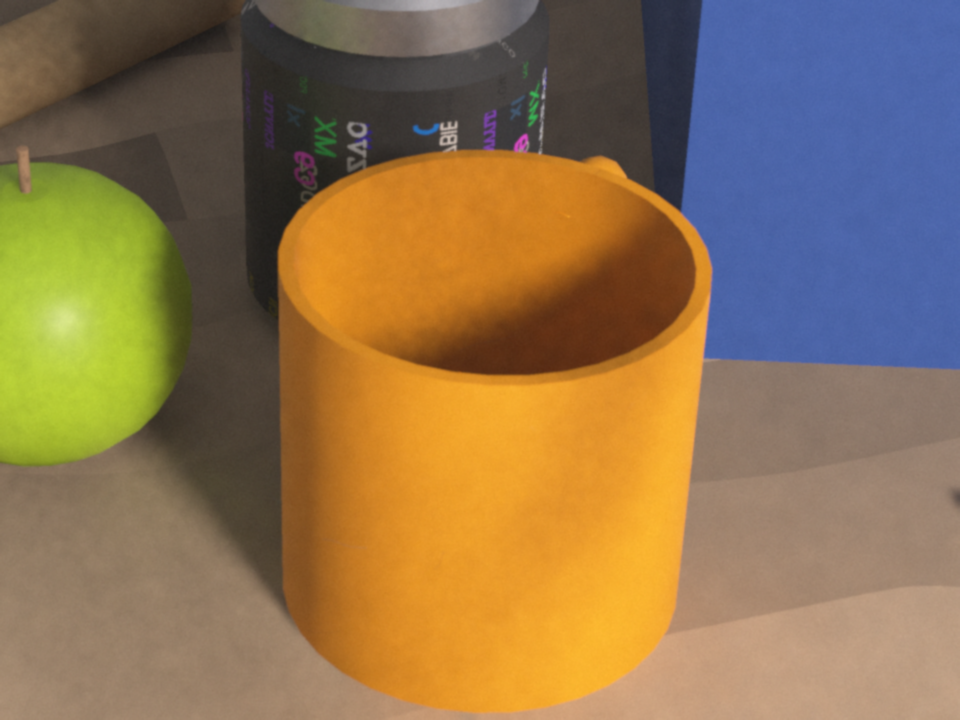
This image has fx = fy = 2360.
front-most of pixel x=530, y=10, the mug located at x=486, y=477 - the mug located at x=486, y=477
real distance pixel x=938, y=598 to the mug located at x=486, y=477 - 12.0cm
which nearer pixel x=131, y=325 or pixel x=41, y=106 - pixel x=131, y=325
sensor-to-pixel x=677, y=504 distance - 46.6cm
